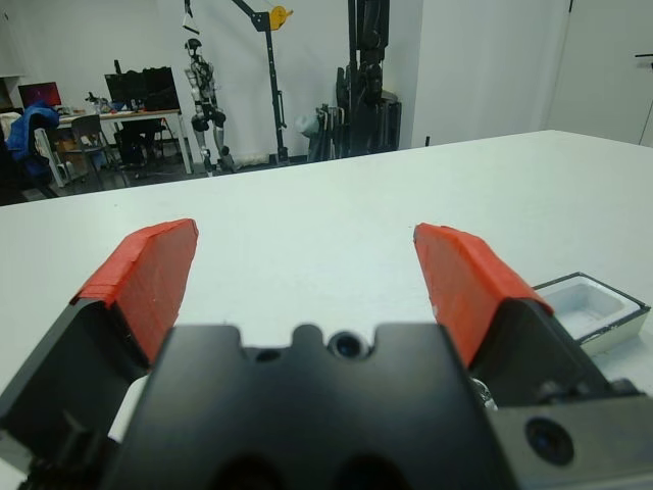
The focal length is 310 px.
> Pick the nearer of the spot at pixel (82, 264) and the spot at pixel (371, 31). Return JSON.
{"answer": "spot at pixel (82, 264)"}
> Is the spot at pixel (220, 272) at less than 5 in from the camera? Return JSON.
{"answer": false}
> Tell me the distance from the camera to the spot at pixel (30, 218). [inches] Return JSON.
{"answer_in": 15.0}
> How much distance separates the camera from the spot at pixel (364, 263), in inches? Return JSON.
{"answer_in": 11.7}
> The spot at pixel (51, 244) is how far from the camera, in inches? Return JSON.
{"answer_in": 12.8}
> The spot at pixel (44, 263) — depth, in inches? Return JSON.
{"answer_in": 11.6}
